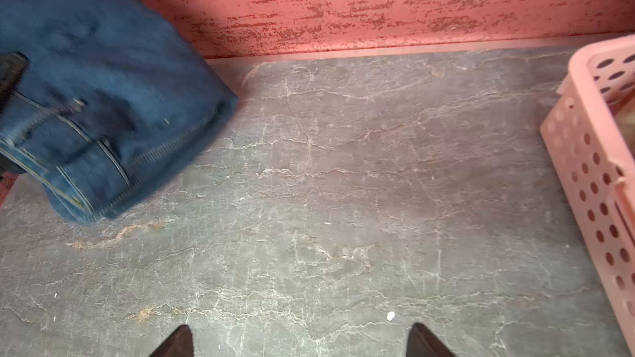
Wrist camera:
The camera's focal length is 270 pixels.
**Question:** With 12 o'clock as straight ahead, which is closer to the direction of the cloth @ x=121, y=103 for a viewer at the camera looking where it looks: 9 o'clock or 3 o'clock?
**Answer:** 9 o'clock

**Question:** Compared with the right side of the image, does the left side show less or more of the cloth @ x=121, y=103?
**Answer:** More

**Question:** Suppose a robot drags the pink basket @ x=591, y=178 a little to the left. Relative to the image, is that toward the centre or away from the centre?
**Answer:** Toward the centre

